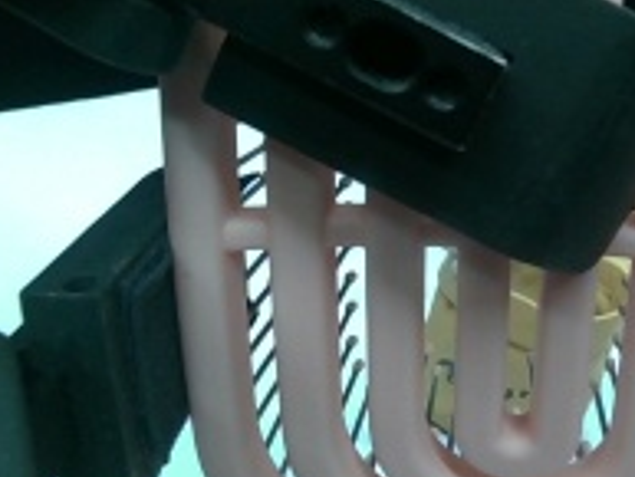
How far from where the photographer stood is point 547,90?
0.062m

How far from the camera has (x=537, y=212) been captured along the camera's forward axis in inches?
2.54

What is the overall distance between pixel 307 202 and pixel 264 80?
0.056 ft

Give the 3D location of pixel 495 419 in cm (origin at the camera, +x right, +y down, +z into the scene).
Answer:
(2.0, 2.1, 8.1)

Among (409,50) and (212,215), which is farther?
(212,215)

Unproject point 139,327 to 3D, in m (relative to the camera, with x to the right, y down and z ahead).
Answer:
(-0.018, 0.009, 0.078)

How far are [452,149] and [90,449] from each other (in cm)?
4.7

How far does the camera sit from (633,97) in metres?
0.061

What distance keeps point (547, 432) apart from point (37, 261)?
340 millimetres

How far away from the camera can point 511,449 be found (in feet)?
0.265

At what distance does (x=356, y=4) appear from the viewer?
60 millimetres

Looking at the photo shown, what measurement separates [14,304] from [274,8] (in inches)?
12.53

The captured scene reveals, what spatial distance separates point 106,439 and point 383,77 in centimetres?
4.5

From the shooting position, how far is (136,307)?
7.7 centimetres

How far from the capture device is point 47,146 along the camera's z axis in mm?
497

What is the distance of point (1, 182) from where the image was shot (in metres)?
0.444

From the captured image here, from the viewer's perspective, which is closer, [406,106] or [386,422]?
[406,106]

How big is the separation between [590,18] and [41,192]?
420 millimetres

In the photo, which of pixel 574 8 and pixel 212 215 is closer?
pixel 574 8

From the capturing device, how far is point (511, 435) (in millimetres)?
82

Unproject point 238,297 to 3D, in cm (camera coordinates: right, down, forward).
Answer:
(-0.9, 0.7, 8.7)
